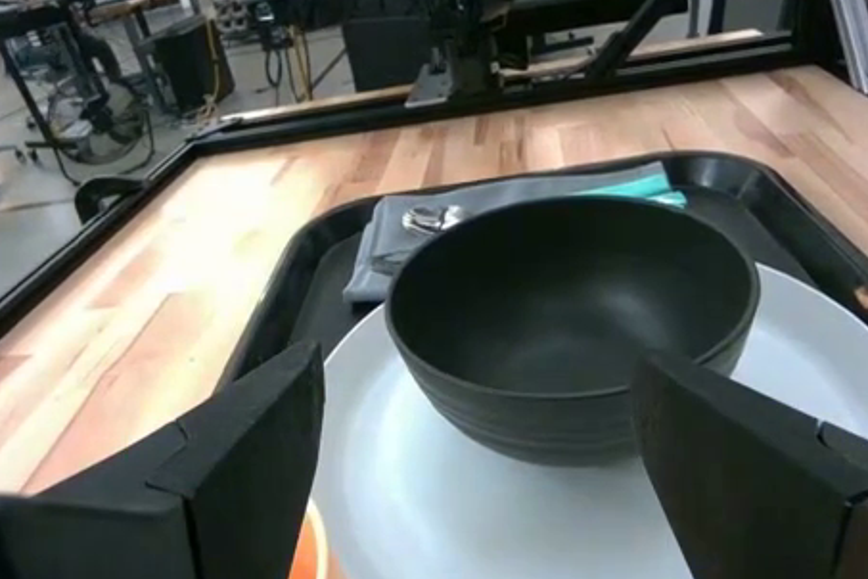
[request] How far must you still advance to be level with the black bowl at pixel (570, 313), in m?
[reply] 0.209 m
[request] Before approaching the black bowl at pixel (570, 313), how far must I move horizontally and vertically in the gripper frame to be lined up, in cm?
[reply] right: 6.9 cm; down: 8.5 cm
